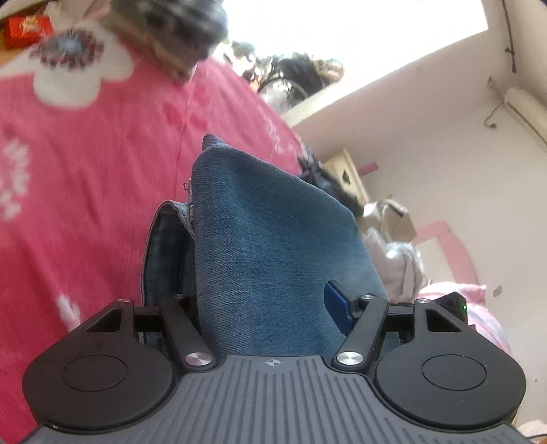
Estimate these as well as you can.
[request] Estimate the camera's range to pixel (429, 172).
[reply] about 1.762 m
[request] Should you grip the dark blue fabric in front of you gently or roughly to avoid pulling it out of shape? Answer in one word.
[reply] Gently
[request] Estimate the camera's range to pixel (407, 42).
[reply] about 1.507 m
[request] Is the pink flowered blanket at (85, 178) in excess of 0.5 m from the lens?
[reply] no
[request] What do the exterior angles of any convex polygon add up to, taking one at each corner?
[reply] 360 degrees
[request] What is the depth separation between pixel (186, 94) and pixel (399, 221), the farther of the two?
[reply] about 0.442 m
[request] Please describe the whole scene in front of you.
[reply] A piece of dark blue-grey fabric is held up close to the camera, between the black jaws of your gripper. Behind it is a pink cover with pale flower shapes, with more items piled along its far side. A pale wall and some hanging cords can be seen in the background.
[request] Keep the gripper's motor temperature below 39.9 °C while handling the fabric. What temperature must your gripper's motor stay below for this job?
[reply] It must stay below 39.9 °C.
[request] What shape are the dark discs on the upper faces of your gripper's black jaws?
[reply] Round, like circles
